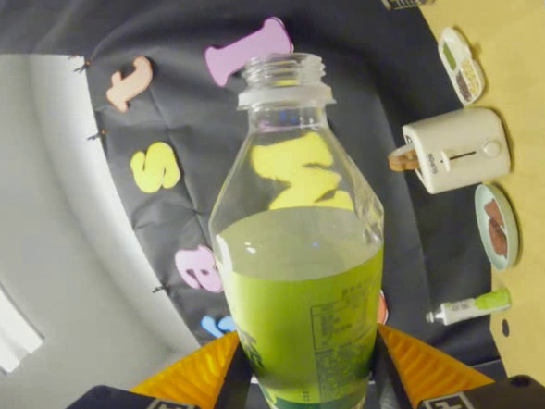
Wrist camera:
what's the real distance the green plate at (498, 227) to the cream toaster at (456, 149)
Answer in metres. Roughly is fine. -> 0.28 meters
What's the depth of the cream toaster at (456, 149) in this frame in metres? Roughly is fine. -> 0.44 meters
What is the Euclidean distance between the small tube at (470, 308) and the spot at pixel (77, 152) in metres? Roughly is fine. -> 1.63 meters
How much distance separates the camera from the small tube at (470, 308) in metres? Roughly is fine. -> 0.58 meters
